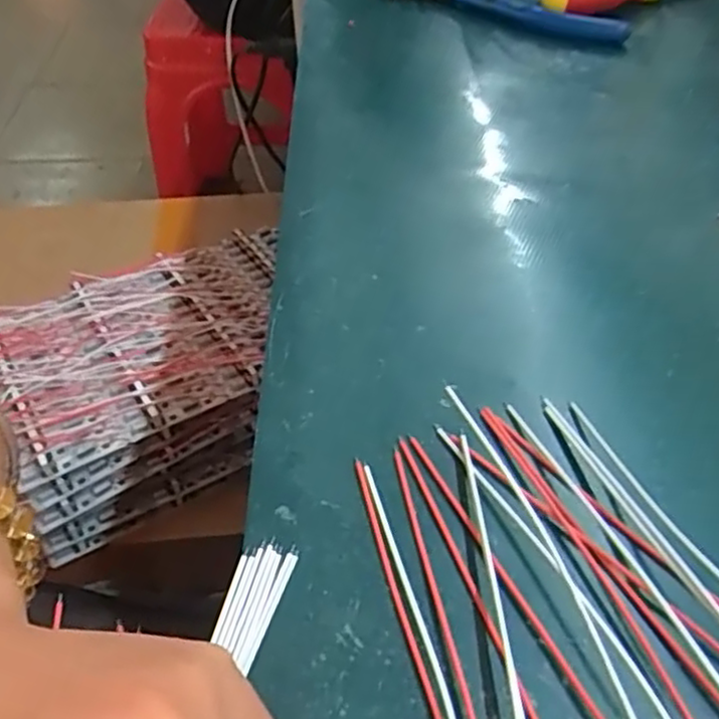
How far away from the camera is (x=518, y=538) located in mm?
175

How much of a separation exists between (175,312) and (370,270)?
0.360m

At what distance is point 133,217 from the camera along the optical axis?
82.6 centimetres

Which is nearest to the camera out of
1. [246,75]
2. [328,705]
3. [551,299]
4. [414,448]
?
[328,705]

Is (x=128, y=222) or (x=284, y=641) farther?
(x=128, y=222)

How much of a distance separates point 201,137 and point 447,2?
1.183 m

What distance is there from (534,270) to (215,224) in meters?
0.592

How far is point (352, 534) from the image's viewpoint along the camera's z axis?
178 millimetres

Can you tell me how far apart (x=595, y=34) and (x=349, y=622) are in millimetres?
309

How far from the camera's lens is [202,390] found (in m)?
0.503

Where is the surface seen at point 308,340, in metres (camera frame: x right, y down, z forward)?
(-0.017, -0.006, 0.226)

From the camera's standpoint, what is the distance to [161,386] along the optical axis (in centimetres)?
50.3

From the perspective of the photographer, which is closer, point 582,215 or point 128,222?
point 582,215

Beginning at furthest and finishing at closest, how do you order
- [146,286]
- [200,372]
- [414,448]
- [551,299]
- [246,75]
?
[246,75], [146,286], [200,372], [551,299], [414,448]

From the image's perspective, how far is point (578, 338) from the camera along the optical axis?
0.775 feet

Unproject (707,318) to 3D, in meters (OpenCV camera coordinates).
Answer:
(0.115, -0.013, 0.229)

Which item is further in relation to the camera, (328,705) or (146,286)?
(146,286)

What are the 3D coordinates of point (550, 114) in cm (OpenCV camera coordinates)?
(8.5, -10.9, 31.4)

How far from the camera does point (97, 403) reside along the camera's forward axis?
498 mm

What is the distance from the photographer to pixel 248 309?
22.37 inches

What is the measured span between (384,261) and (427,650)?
13.8cm

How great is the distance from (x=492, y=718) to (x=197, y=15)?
4.482 feet

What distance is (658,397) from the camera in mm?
212
